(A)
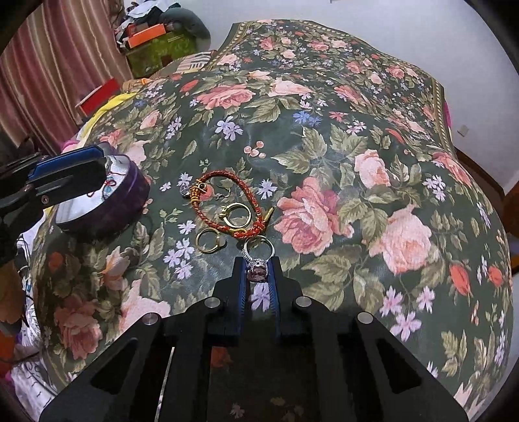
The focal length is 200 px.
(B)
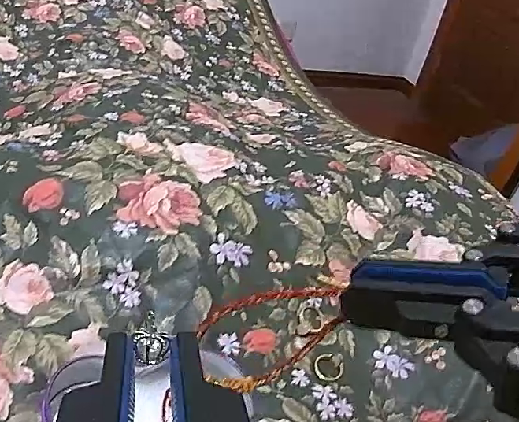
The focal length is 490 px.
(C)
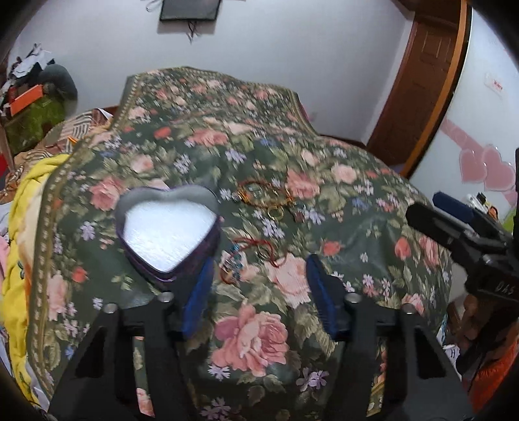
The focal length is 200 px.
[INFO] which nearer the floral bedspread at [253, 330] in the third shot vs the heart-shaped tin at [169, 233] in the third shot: The floral bedspread
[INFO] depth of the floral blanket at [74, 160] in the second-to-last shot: 33.1 centimetres
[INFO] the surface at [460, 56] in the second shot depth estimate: 208.5 centimetres
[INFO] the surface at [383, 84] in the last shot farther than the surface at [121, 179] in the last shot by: 137.1 centimetres
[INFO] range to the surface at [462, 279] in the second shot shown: 16.1 centimetres
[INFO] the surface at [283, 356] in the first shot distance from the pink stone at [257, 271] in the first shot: 5.7 centimetres
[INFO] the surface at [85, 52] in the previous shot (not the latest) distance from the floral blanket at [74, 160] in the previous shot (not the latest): 34.7 centimetres
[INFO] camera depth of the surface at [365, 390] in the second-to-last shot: 29.1 centimetres
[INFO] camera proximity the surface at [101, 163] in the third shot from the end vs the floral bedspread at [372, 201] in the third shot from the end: The surface at [101, 163] in the third shot from the end
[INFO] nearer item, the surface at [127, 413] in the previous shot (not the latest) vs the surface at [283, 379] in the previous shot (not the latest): The surface at [127, 413] in the previous shot (not the latest)
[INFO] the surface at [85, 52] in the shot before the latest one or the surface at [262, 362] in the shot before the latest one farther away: The surface at [85, 52] in the shot before the latest one
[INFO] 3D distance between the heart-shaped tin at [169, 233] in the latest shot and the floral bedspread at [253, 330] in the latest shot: 10.5 centimetres
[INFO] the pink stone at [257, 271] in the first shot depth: 12.3 centimetres
